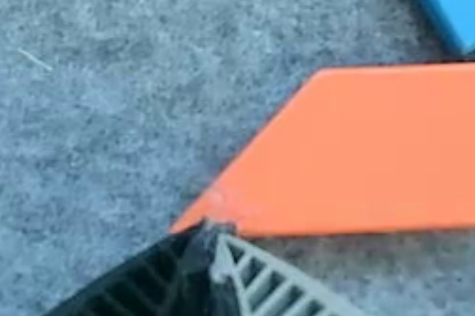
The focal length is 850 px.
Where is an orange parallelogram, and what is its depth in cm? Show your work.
Position in the image: (381, 149)
Edge pixels: (396, 66), (404, 229)
Span in the image = √((404 − 396)² + (229 − 66)²) = 163 px
Actual span ≈ 2.4 cm
Depth = focal length × actual span ÷ span in the image = 850 × 2.4 ÷ 163 = 12.5 cm
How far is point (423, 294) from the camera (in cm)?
13.4
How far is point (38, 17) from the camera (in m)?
0.14
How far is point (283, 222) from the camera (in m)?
0.13
